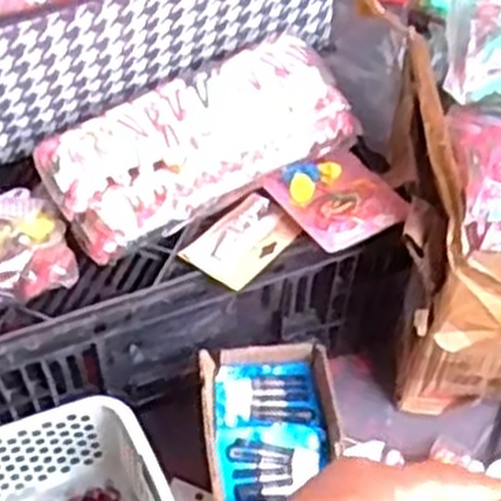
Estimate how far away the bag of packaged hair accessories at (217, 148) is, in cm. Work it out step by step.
Opposite edges: (56, 206), (331, 74)
Physical size: about 23.2 cm
Apparent size = sqrt((331 - 56)^2 + (206 - 74)^2) = 305 px
Focal length: about 940 px
Distance from the camera = focal length * physical size / apparent size = 940 * 23.2 / 305 = 71.5 cm
